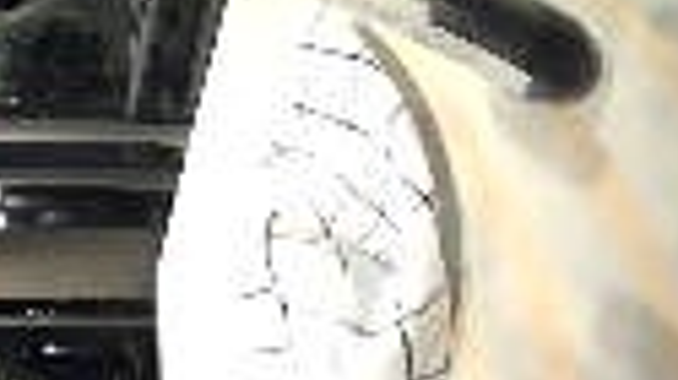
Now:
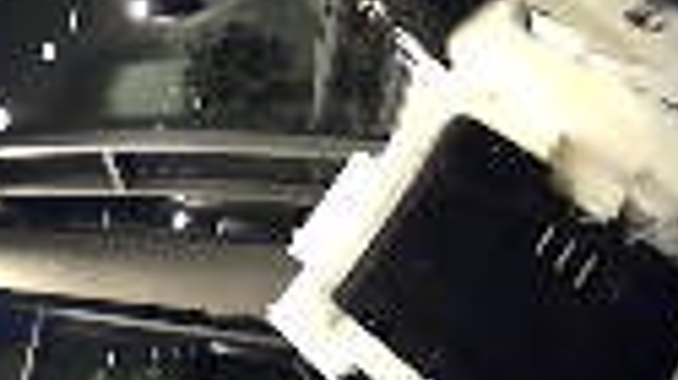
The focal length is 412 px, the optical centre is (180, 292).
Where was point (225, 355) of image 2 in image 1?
[52, 355]
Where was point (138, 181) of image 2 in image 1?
out of view
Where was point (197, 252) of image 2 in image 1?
[20, 242]
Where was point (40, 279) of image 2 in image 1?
out of view
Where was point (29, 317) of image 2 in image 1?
out of view
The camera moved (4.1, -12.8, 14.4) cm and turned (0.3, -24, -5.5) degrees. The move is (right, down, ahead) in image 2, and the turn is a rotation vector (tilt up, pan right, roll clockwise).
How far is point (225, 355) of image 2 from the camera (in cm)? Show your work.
Same point in image 1: (52, 355)
Lens distortion: small
Corrected for the turn = (52, 355) rotated by (-0.3, 24, 5.5) degrees = (223, 351)
Shift in y = 351 − 355 = -4 px, too small to triangulate
Depth by eye ≈ 406.1 cm
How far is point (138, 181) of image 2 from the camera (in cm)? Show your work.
Same point in image 1: out of view, so can't triangulate
Depth by eye ≈ 301.8 cm
